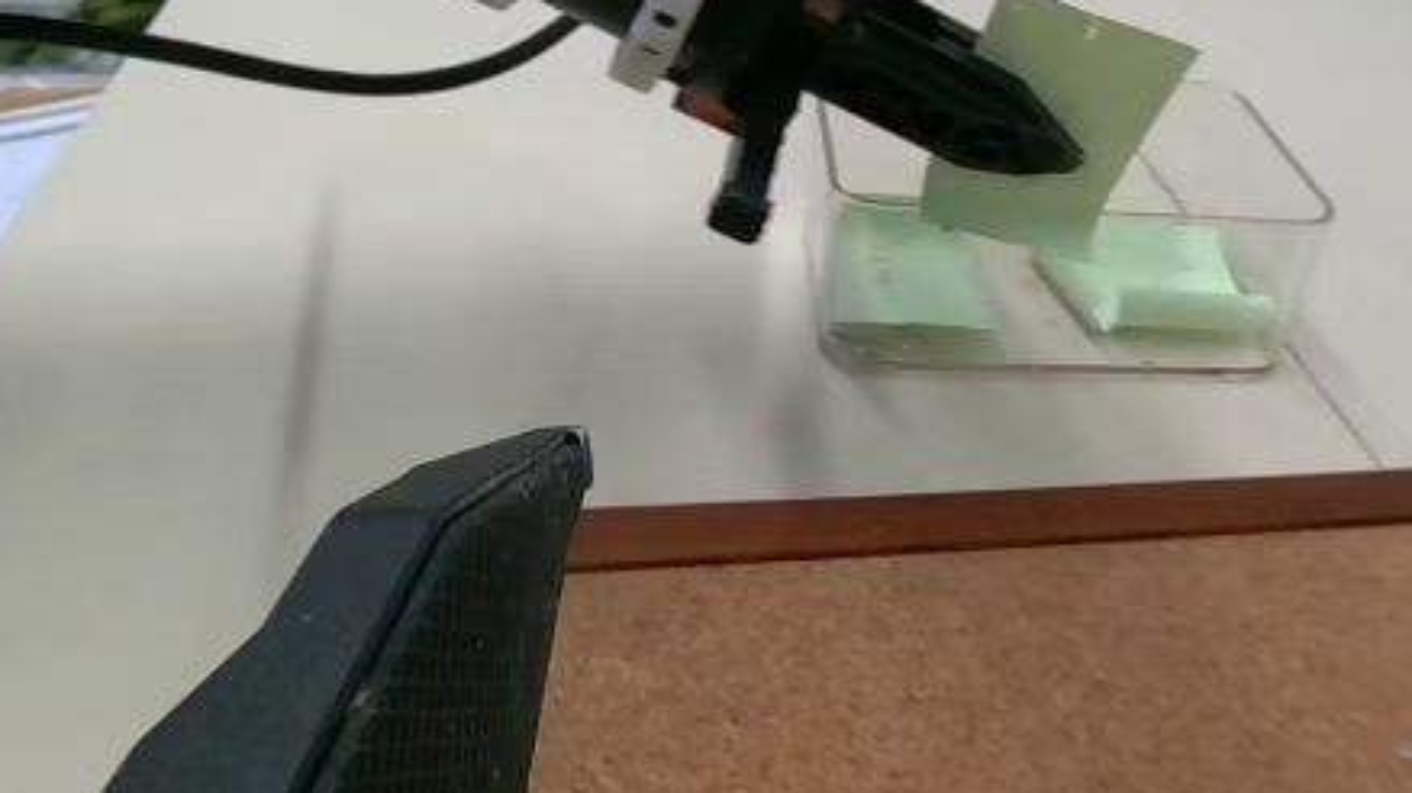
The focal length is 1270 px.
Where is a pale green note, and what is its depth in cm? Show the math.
Position in the image: (907, 269)
Opposite edges: (833, 264), (978, 270)
Apparent span = sqrt((978 - 833)**2 + (270 - 264)**2) = 145 px
Real span ~ 4.7 cm
Depth = focal length * real span / apparent span = 1270 * 4.7 / 145 = 41.2 cm
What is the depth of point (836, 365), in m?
0.376
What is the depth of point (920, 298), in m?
0.396
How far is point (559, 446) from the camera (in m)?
0.097
